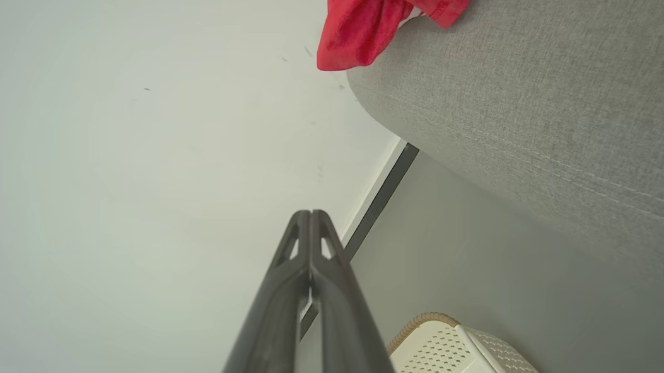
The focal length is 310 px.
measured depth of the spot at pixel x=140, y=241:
69 centimetres
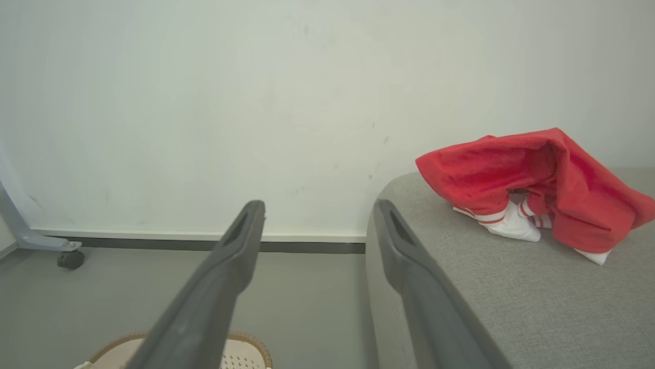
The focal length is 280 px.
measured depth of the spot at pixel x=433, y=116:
64 centimetres
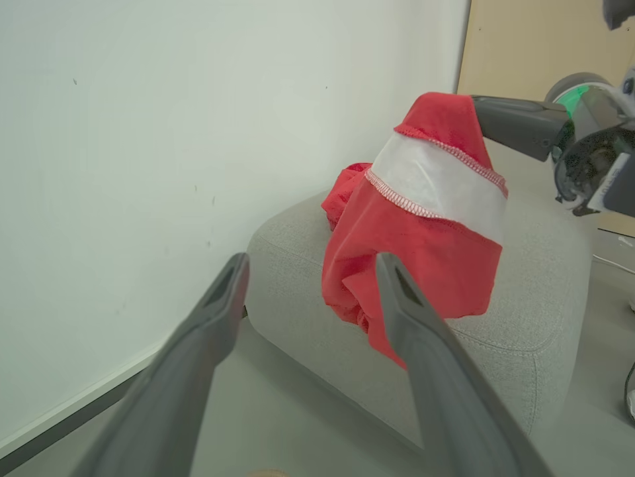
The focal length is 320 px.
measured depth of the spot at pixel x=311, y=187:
92 centimetres
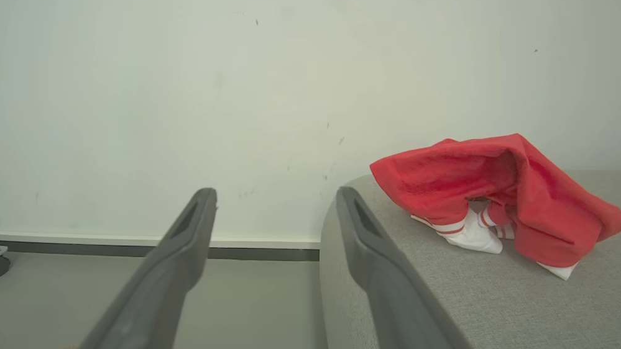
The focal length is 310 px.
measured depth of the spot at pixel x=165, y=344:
7 centimetres
